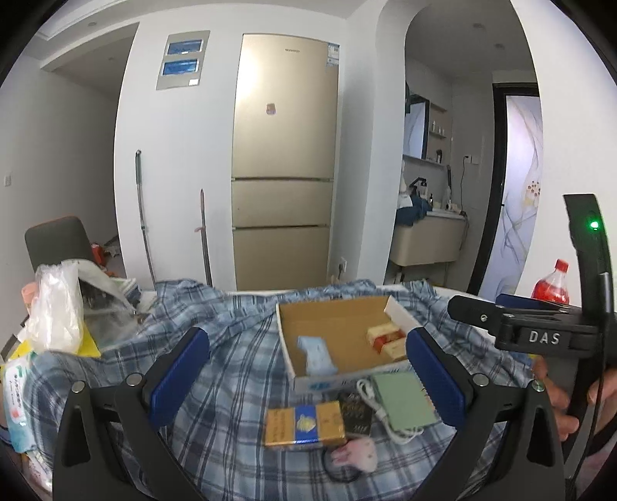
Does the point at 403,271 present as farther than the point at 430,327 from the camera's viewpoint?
Yes

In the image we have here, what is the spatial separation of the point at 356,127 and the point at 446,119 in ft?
3.903

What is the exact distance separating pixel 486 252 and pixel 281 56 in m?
2.116

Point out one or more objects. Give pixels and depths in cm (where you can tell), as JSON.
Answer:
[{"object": "wipes pack", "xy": [17, 407]}, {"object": "fridge", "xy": [283, 168], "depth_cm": 109.0}, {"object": "box", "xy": [285, 335]}]

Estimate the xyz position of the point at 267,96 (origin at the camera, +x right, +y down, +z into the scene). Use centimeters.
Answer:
(-19.7, -78.3, 92.4)

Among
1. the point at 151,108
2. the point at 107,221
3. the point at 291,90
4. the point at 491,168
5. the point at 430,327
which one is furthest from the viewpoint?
the point at 107,221

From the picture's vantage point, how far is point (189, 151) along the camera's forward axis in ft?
4.339

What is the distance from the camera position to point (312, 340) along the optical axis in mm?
352

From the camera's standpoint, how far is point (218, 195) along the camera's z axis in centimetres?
149.7

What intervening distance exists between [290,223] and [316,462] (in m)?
1.101

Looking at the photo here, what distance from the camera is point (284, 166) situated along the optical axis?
1.086 m

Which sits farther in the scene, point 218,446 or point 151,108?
point 151,108

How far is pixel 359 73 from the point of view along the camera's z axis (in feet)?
3.990

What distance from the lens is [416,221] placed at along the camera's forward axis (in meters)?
1.483

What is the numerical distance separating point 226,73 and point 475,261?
253.6 cm

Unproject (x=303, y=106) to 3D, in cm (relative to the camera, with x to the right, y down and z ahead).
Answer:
(-2.6, -75.3, 99.1)

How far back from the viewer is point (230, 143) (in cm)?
138.7

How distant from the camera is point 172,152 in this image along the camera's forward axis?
128.6 centimetres
